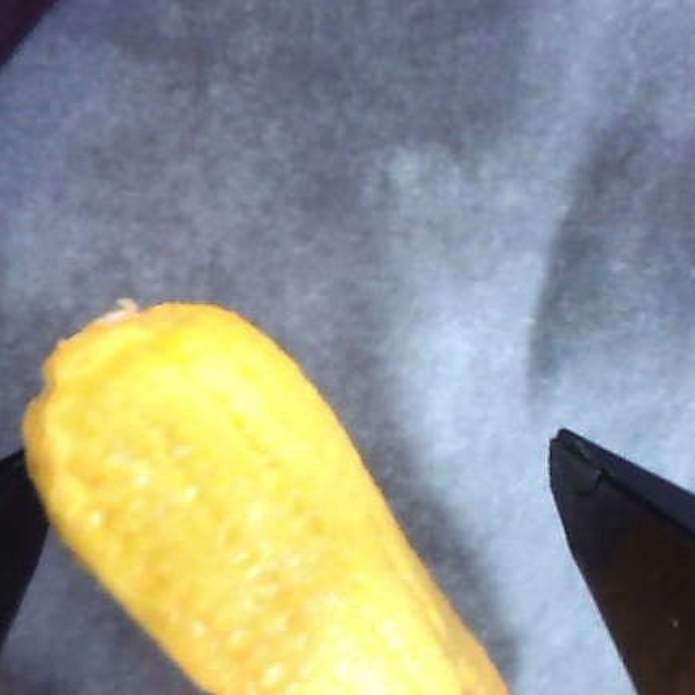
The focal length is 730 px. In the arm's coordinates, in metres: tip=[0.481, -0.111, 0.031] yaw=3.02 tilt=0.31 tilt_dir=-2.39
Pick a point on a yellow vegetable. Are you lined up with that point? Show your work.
Yellow vegetable: at (248, 534)
Going straight down, the gripper lands at: (306, 457)
Offset right in the picture ≈ -0.014 m
Offset up in the picture ≈ -0.003 m
Picture right, in the arm's axes = (cos(yaw), sin(yaw)) = (cos(3.02), sin(3.02)) = (-0.993, 0.121)
Picture up, in the arm's axes = (-sin(yaw), cos(yaw)) = (-0.121, -0.993)
Move = offset right × picture right + offset up × picture up = -0.014 × (-0.993, 0.121) + (-0.003) × (-0.121, -0.993) = (0.014, 0.001) m
Target = tip + move = (0.481, -0.111) + (0.014, 0.001) = (0.495, -0.110) m
Length of the move = √(0.014² + 0.001²) = 0.014 m
Lined up (within 0.02 m)? 0.014 < 0.02, so yes
